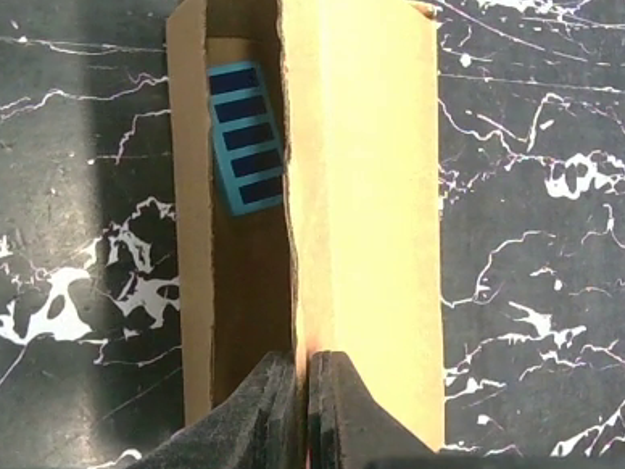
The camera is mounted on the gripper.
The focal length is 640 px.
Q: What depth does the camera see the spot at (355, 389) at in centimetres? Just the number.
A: 11.2
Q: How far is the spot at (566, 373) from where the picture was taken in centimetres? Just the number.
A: 36.1
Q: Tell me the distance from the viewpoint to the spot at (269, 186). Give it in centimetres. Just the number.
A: 25.3
